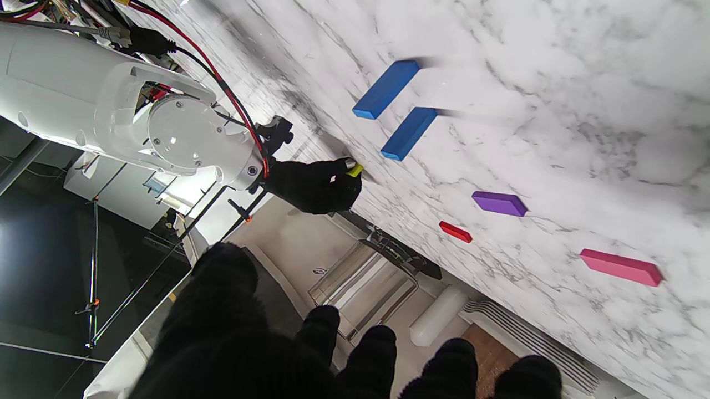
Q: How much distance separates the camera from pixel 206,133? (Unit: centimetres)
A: 33 centimetres
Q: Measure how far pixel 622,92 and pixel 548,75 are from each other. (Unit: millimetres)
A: 28 millimetres
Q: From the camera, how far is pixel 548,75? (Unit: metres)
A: 0.13 metres
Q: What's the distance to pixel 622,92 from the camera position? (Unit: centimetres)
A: 12 centimetres
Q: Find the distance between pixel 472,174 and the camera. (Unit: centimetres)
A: 25 centimetres
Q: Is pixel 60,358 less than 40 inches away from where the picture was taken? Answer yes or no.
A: no
